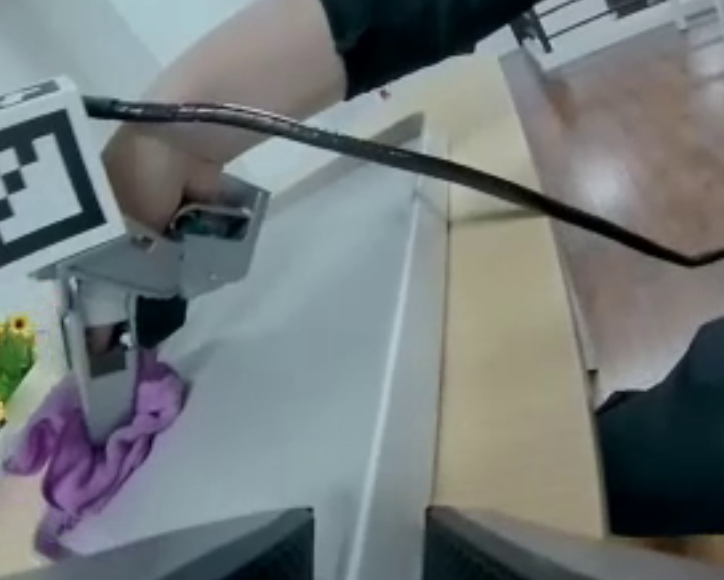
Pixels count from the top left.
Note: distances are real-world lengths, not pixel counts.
- point 334,293–point 400,376 distance: 11.4cm.
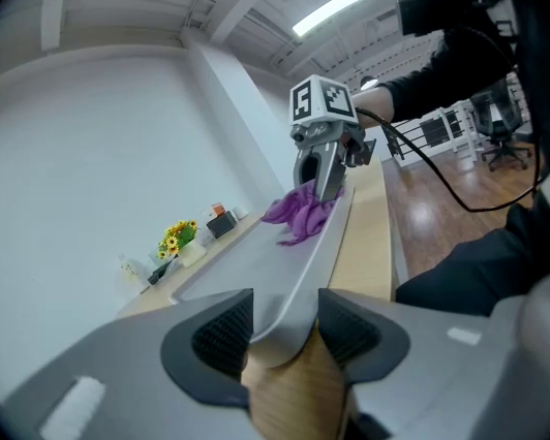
- point 158,215–point 202,175 distance: 42.1cm.
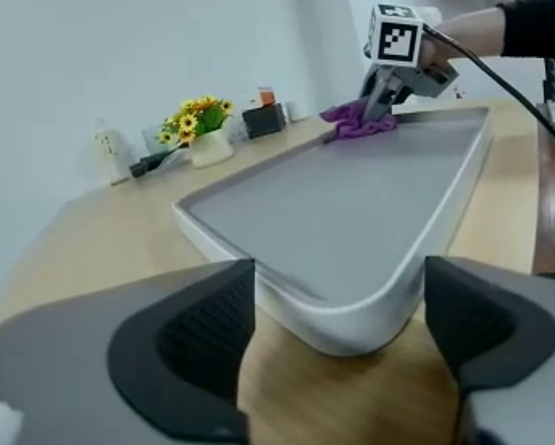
- point 444,181–point 283,141 distance: 54.1cm.
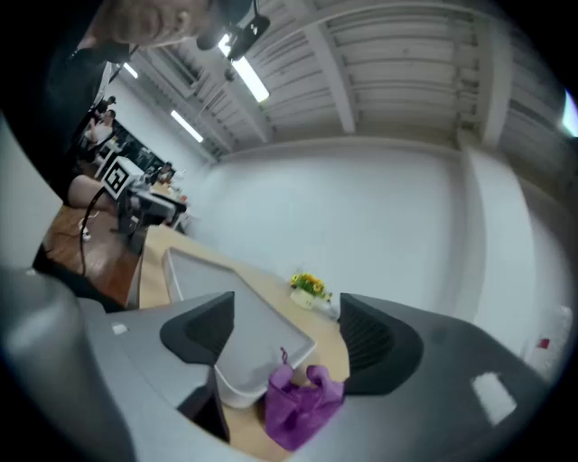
- point 396,197–point 291,180 distance: 118.6cm.
